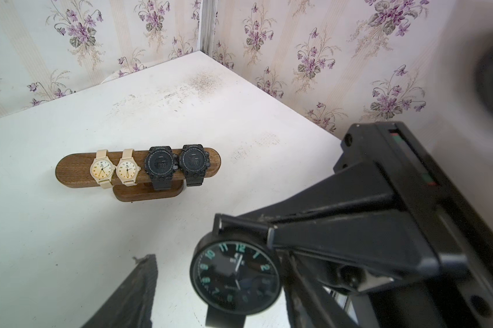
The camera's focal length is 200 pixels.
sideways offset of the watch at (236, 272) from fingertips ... 7 millimeters right
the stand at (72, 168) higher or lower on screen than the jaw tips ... higher
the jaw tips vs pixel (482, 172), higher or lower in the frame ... lower
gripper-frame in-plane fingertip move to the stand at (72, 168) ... 225 millimeters left, 66 millimeters down
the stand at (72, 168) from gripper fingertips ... 303 millimeters
